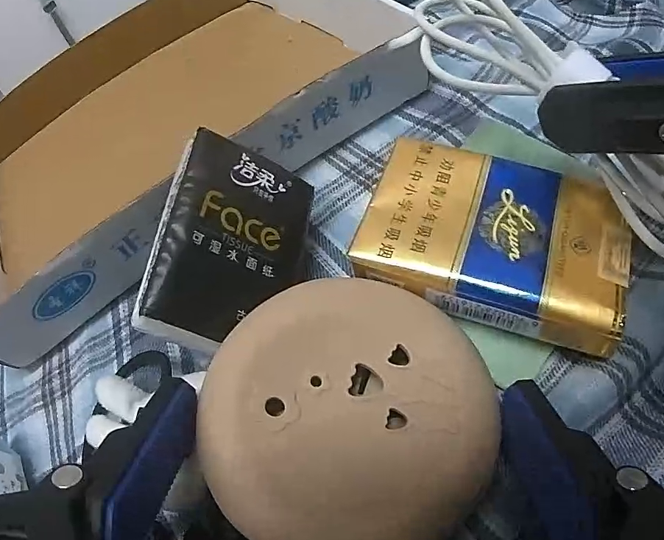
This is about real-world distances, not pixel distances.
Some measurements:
Between the spot at pixel <396, 222> and the spot at pixel <336, 241>, the distance is 0.040 m.
The estimated depth of the spot at pixel <345, 443> from the camera is 0.096 m.
The spot at pixel <439, 274> is at a depth of 0.126 m.
Seen from the camera, the spot at pixel <330, 323> lies at a depth of 0.113 m.
Relative to the camera, the spot at pixel <336, 241> sits at a depth of 0.172 m.
Along the camera's viewing axis, the spot at pixel <337, 168> is 0.194 m out.
The distance separating the spot at pixel <345, 443> and the spot at pixel <330, 323> is roughly 0.031 m.
The distance from the camera to the spot at pixel <396, 222> is 0.136 m.
